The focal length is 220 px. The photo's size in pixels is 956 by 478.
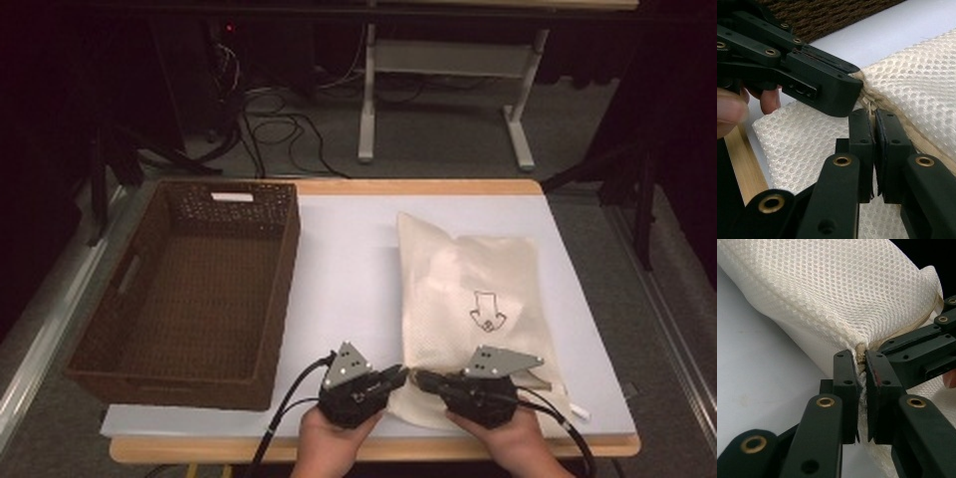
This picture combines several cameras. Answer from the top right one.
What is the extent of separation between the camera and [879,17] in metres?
0.31

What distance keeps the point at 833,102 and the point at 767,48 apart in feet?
0.17

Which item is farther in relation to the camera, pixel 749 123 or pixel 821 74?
pixel 749 123

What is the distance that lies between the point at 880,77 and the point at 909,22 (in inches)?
7.48

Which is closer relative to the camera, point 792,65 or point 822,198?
point 822,198

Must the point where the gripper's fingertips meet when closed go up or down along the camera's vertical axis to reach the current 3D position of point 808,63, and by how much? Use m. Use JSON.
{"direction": "up", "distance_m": 0.041}

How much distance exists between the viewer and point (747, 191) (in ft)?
0.56

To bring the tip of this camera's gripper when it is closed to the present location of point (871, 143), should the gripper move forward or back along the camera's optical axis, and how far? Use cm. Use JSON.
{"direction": "back", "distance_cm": 3.3}

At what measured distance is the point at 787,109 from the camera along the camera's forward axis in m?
0.16

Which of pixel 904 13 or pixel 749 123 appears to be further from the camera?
pixel 904 13

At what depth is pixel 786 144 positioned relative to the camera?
15.0 centimetres

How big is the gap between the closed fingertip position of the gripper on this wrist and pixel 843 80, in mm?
38

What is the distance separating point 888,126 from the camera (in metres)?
0.09

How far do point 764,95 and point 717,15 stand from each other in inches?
2.54

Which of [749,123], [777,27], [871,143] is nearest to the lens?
[871,143]

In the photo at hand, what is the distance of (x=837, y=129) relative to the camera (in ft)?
0.48

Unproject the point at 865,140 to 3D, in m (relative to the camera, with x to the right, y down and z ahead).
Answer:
(0.011, 0.008, 0.081)

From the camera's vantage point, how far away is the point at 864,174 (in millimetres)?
78

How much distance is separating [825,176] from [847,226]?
20 millimetres

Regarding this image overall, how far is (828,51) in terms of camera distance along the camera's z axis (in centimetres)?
27.6

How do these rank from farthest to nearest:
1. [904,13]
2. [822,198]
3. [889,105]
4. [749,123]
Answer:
[904,13], [749,123], [889,105], [822,198]

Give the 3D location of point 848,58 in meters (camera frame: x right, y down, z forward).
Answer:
(0.015, -0.072, 0.256)

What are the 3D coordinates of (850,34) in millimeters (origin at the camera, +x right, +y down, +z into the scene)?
(19, -116, 294)

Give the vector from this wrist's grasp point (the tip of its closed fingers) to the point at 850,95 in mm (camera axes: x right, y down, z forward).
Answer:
(-9, -20, 17)

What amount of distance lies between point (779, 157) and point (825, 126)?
3.6cm

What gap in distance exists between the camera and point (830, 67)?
0.14 meters

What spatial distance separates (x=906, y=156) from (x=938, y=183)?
0.057 ft
